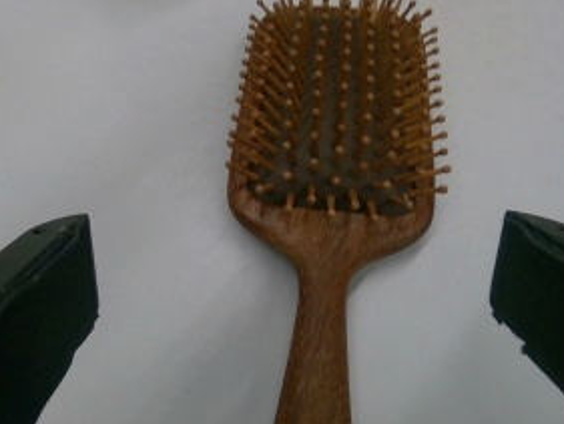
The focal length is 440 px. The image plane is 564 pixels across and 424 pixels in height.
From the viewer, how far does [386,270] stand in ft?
0.58

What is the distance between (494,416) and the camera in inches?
6.10

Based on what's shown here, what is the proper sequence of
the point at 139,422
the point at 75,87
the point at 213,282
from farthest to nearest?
the point at 75,87 > the point at 213,282 > the point at 139,422

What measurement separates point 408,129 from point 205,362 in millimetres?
123

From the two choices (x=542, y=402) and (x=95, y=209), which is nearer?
(x=542, y=402)

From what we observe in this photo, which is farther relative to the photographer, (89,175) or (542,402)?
(89,175)

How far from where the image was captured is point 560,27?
240 mm

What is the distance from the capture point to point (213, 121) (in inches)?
8.14

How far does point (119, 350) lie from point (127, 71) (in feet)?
0.46

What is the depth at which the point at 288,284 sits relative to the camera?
0.567 feet

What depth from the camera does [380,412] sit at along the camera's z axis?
15.4cm

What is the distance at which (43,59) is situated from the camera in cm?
22.1

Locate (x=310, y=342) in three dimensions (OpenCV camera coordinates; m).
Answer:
(0.009, 0.044, 0.147)

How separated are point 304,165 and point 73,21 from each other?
16.6cm

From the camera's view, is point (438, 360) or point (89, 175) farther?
point (89, 175)

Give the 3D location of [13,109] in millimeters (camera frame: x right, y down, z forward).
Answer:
(-134, -51, 206)

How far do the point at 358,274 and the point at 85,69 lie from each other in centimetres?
17.1

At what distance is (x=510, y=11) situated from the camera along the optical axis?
0.802 feet

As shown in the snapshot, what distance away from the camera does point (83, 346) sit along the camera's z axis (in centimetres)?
15.9

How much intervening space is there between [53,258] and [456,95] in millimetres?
201

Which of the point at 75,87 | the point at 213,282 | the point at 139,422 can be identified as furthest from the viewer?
the point at 75,87

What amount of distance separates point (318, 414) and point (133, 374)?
2.67 inches

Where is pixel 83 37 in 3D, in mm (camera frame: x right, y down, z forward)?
(-109, -96, 229)
